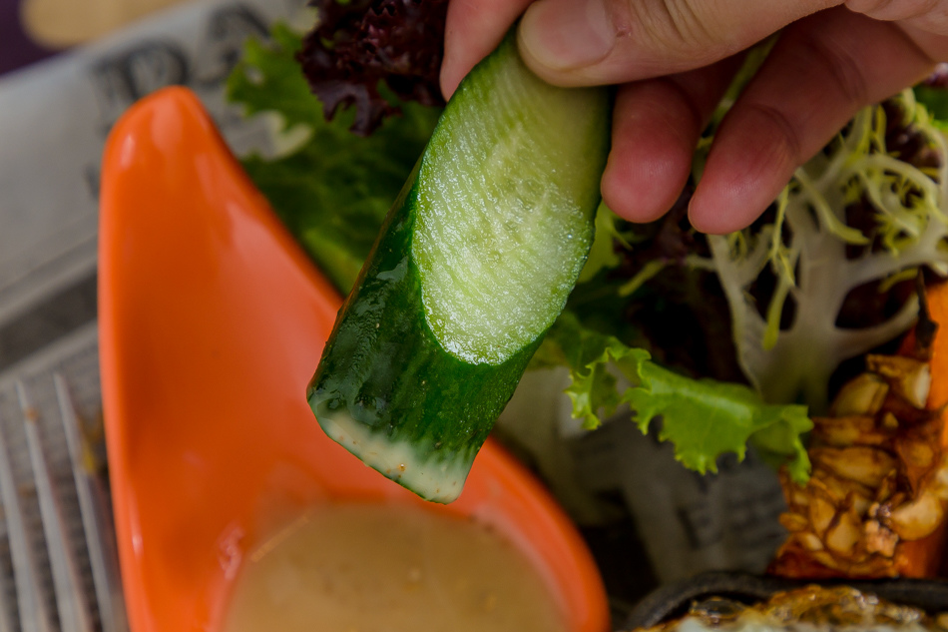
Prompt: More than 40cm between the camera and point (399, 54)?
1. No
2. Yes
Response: 1

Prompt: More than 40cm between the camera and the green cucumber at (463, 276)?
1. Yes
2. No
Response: 2

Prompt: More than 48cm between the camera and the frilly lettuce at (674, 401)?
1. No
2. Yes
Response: 1

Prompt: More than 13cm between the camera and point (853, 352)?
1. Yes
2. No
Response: 1

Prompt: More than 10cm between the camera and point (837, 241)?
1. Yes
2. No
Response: 1

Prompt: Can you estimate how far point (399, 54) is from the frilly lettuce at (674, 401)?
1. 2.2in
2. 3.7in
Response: 2

